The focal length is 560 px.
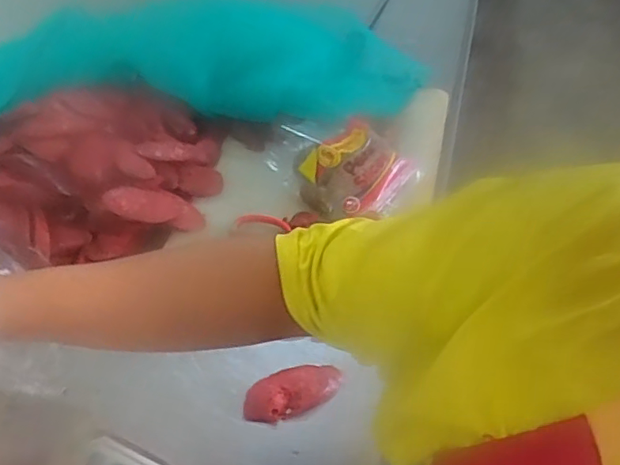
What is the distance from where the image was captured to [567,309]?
9.18 inches

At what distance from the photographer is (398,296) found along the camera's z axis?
12.36 inches

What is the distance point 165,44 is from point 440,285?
2.957 feet

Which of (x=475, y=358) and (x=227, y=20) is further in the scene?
(x=227, y=20)

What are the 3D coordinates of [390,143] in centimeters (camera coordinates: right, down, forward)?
(11.0, -12.2, 76.9)

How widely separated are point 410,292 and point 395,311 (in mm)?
16

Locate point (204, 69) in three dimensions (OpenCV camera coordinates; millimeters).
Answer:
(-211, -325, 1126)

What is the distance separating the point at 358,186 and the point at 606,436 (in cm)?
50.9

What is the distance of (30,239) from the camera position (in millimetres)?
612

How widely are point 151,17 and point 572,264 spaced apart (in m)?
0.958

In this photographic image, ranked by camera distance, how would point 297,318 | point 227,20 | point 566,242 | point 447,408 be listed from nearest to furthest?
point 566,242, point 447,408, point 297,318, point 227,20

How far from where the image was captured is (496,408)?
25.5cm

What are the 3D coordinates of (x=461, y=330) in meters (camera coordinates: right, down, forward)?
(0.074, 0.048, 0.274)

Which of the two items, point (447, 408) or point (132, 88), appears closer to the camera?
point (447, 408)

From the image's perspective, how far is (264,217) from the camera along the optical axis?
2.236ft

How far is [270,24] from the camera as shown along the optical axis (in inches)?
40.91

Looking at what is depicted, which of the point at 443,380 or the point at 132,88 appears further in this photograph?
the point at 132,88

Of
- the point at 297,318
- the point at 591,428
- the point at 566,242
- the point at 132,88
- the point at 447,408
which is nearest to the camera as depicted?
the point at 591,428

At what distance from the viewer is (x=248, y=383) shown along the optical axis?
22.05 inches

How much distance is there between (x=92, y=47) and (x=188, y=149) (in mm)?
470

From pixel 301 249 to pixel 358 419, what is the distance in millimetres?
238

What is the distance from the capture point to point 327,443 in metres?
0.519

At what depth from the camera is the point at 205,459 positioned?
50.4 centimetres
